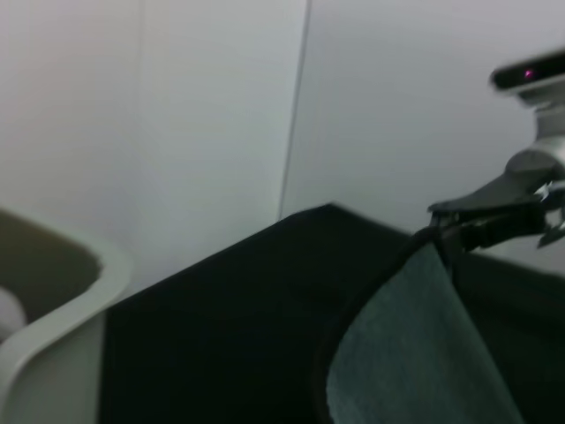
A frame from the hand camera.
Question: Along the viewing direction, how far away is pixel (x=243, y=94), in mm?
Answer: Its depth is about 736 mm.

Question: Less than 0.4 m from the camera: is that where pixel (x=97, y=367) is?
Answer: Yes

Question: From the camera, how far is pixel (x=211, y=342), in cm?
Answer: Somewhere near 55.2 cm.

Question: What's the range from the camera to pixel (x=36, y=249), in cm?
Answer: Depth: 22.0 cm.

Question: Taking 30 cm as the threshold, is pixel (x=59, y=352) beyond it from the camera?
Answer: No

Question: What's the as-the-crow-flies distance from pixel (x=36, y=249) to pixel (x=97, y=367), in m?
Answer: Roughly 0.061 m in a straight line.

